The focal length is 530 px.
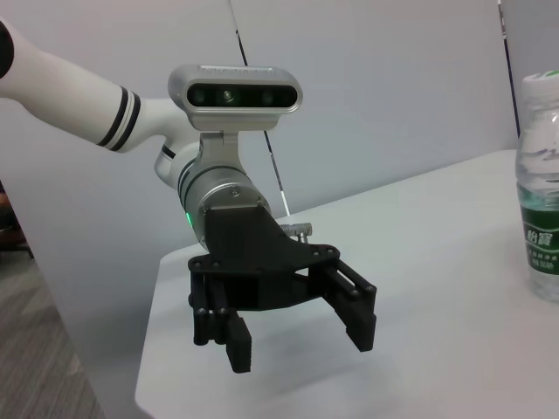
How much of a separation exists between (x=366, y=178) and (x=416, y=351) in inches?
19.10

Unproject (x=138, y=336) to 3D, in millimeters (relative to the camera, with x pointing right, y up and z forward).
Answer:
(-234, -200, 848)

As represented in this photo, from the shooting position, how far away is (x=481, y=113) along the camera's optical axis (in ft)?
2.83

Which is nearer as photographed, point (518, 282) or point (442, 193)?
point (518, 282)

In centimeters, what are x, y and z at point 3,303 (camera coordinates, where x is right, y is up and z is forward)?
(-127.0, -41.7, 240.7)

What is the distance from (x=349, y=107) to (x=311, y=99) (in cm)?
6.3

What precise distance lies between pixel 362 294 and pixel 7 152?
0.64 m

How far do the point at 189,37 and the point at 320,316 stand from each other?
478 millimetres

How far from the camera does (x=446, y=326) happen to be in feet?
1.45

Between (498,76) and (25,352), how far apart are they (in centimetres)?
171.5

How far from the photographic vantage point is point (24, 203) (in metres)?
0.77

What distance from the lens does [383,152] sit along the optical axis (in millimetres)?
864

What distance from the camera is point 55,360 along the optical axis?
67.21 inches

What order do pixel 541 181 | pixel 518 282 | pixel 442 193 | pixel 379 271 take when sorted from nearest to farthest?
pixel 541 181
pixel 518 282
pixel 379 271
pixel 442 193

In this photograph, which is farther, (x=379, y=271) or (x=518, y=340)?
(x=379, y=271)

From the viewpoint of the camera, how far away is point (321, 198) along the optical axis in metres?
0.88

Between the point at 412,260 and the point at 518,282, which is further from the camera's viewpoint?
the point at 412,260

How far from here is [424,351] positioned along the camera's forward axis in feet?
1.36

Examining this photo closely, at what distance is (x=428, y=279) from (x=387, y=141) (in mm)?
382

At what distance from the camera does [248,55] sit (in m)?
0.80

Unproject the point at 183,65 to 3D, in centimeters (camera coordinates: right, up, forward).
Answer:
(-15.0, 21.6, 78.7)

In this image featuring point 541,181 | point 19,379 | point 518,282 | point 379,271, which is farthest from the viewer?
point 19,379

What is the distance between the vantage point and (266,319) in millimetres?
534
